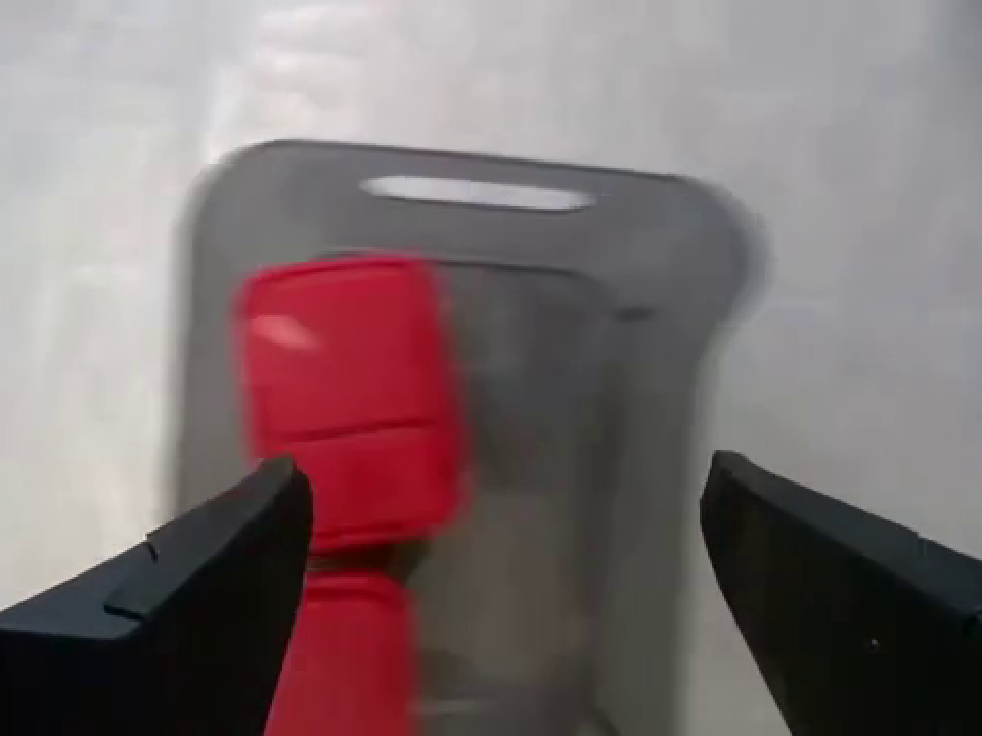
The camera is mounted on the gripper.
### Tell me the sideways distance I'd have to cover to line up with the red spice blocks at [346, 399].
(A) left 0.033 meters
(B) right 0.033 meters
A

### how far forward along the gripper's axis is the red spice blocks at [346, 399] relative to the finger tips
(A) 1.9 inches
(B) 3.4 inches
A

